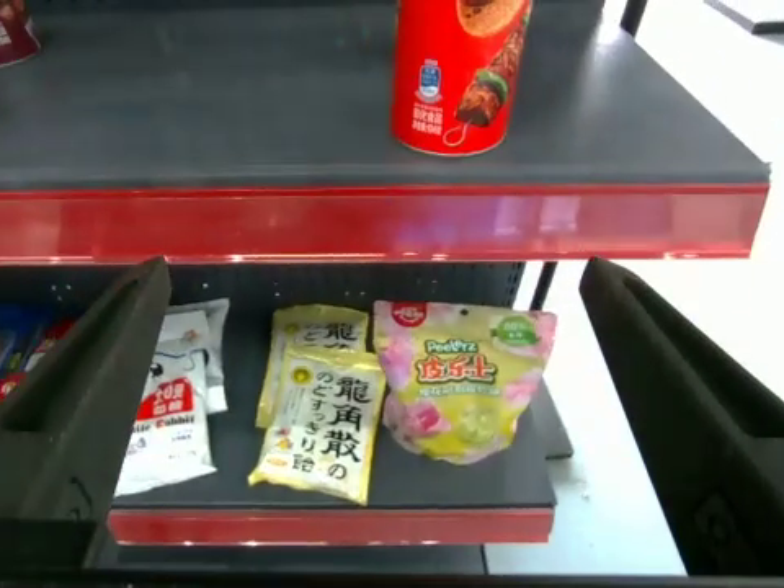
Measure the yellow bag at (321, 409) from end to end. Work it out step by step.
Real size ≈ 17.5 cm
Opposite edges: (307, 489), (332, 351)
Size in the image = √((332 − 307)² + (489 − 351)²) = 140 px
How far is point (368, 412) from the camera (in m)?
0.642
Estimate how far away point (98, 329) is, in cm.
10.0
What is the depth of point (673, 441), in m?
0.092
